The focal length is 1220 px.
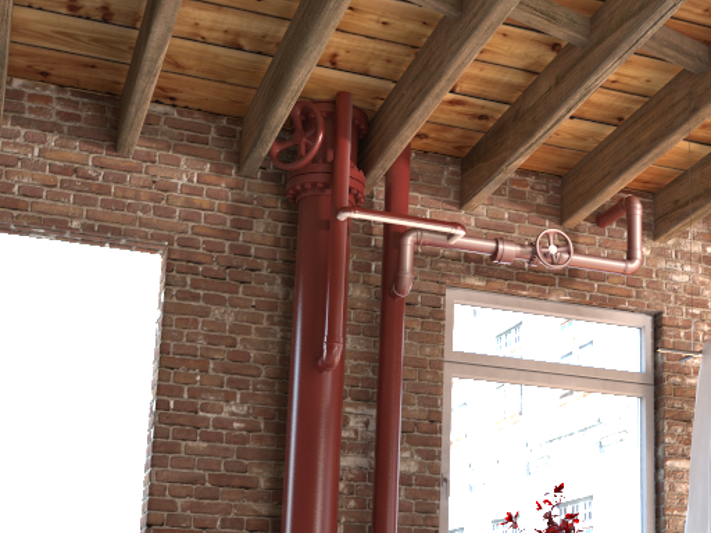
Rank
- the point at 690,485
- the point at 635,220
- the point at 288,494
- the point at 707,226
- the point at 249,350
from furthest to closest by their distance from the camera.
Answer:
the point at 707,226 → the point at 635,220 → the point at 249,350 → the point at 288,494 → the point at 690,485

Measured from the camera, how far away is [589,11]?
5.22 m

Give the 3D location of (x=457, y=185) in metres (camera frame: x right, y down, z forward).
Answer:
(0.54, -0.43, 6.53)

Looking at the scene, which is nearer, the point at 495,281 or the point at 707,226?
the point at 495,281

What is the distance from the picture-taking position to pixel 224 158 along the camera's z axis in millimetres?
6188

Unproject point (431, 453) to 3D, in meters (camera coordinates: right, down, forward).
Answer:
(0.38, 0.93, 6.06)

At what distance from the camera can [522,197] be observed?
6.63 metres

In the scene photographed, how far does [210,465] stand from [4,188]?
5.15 ft

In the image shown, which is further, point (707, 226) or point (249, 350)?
point (707, 226)

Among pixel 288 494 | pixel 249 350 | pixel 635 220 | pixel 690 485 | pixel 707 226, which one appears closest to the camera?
pixel 690 485

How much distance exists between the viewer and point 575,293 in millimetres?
6564

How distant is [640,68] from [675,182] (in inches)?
48.1

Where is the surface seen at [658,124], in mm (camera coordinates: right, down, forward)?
(1424, -672, 5753)

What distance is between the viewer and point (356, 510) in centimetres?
587

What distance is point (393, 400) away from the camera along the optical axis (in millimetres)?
5817

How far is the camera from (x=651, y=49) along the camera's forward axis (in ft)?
17.3

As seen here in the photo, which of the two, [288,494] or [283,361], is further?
[283,361]

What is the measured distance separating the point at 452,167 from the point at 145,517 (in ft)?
7.88

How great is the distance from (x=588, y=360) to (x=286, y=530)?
2028 millimetres

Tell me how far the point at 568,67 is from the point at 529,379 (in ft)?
5.84

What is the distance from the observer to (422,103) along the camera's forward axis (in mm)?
5450

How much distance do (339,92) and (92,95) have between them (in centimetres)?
117

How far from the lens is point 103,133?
238 inches
